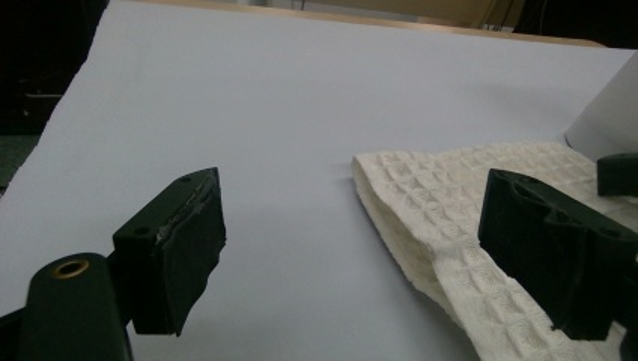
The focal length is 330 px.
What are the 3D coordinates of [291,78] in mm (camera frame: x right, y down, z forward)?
(-22, -82, 262)

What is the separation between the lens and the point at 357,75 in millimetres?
286

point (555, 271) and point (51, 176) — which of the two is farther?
point (51, 176)

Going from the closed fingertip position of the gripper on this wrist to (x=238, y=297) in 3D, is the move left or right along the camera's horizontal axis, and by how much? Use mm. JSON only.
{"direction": "left", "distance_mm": 42}

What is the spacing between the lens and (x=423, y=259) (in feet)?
0.49

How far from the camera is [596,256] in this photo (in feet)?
0.21

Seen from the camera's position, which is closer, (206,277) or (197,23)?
(206,277)

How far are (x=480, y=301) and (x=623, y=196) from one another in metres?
0.13

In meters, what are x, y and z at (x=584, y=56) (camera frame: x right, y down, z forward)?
(0.366, -0.171, 0.446)

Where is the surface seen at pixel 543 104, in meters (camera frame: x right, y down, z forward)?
(0.220, -0.074, 0.316)

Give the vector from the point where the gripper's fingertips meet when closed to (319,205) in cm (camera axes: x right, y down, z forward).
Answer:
(-0.9, 0.6, 6.0)

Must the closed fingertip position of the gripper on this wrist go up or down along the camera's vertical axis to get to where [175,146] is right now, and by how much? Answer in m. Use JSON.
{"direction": "up", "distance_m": 0.027}

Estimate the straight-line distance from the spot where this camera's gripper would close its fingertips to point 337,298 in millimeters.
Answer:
49

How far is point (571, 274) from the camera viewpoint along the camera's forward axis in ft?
0.22

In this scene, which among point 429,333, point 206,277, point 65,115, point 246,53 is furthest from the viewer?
point 246,53

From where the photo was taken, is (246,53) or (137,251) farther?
(246,53)

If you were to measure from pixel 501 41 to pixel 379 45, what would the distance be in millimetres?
206

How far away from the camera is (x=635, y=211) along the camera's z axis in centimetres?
19.7

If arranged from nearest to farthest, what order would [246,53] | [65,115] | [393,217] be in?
[393,217] < [65,115] < [246,53]

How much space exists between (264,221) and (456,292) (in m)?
0.09

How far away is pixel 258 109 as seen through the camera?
0.22 metres

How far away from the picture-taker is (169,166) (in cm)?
17.3

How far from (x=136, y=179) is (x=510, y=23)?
2.21 metres

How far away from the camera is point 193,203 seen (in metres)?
0.08

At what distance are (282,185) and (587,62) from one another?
18.95 inches

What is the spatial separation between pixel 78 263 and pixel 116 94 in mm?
184

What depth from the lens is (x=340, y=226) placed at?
16.6 centimetres
